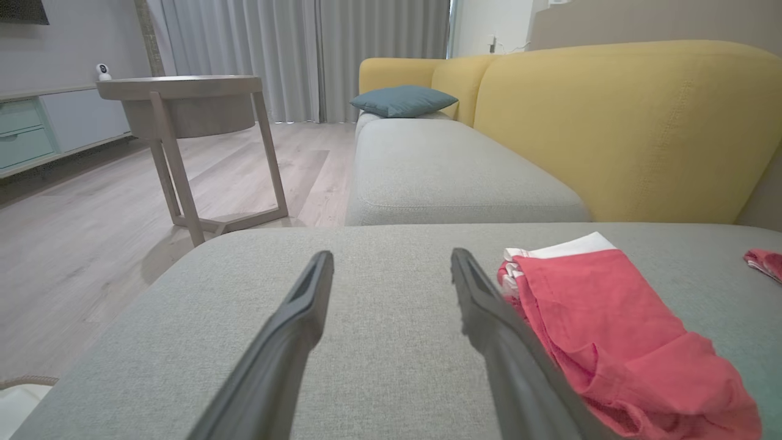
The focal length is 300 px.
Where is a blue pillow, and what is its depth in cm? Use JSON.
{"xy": [405, 101], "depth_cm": 162.7}
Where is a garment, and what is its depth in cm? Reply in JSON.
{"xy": [658, 387], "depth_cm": 17.1}
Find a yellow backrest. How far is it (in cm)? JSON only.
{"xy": [644, 120], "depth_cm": 58.5}
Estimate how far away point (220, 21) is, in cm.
306.9
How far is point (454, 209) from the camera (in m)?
0.65
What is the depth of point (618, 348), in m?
0.20
